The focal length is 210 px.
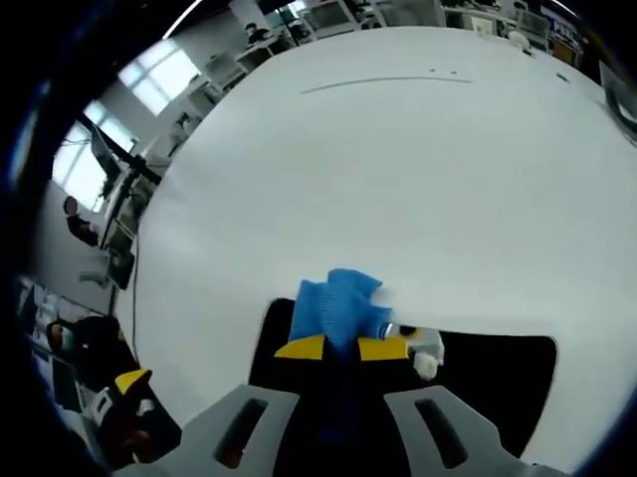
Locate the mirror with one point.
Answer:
(497, 388)

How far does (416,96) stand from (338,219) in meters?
0.209

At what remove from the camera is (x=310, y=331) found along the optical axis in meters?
0.110

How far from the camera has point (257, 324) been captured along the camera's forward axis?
0.163 m

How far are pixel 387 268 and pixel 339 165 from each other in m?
0.117

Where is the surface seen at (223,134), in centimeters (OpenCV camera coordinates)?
(-23.9, -24.0, 37.5)

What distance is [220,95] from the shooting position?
224.9 cm

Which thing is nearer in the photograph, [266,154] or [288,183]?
[288,183]

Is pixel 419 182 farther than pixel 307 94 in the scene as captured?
No

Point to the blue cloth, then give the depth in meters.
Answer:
(338, 309), 0.108 meters

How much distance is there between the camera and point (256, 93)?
43.4cm

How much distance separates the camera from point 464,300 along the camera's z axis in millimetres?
117

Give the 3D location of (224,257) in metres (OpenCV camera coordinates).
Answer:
(-0.117, 0.017, 0.209)

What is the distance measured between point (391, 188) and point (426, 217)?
0.041 m

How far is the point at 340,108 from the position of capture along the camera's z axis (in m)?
0.250

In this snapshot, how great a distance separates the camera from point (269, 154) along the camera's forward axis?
0.847ft

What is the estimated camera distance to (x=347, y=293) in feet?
0.373

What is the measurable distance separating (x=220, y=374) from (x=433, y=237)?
0.228 meters

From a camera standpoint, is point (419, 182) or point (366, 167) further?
point (366, 167)
